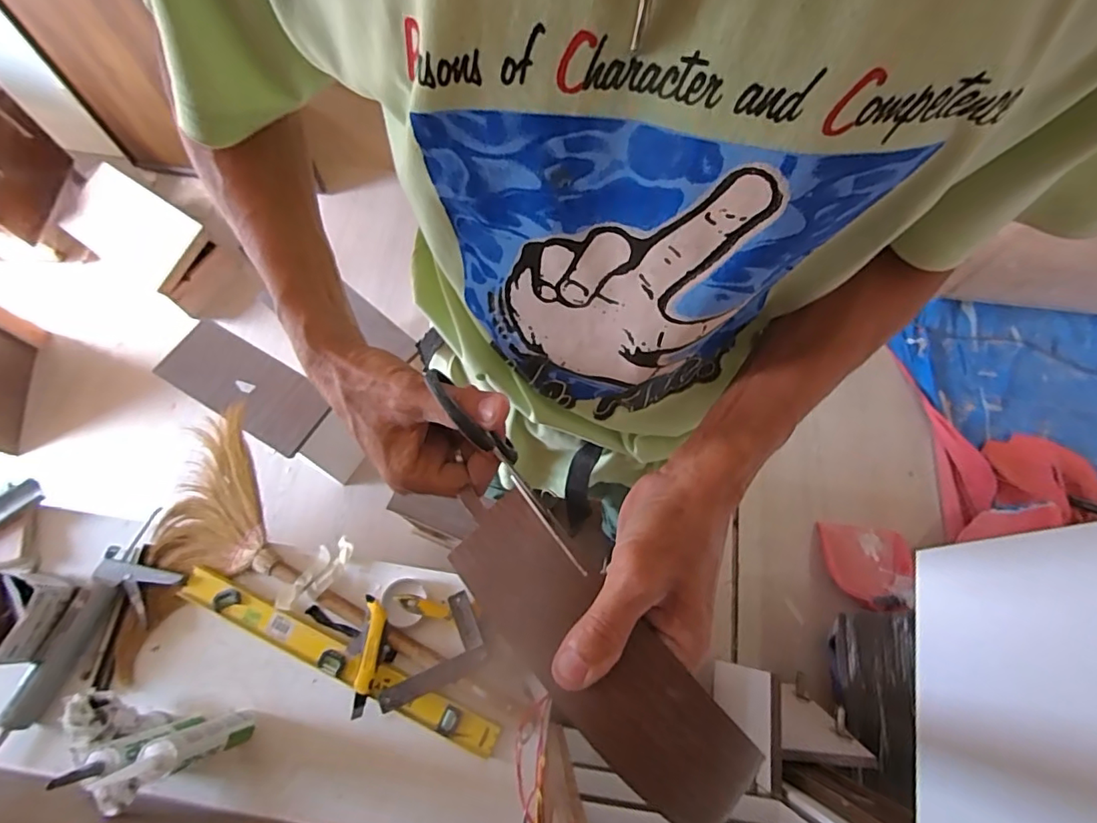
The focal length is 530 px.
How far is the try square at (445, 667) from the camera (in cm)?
88.0
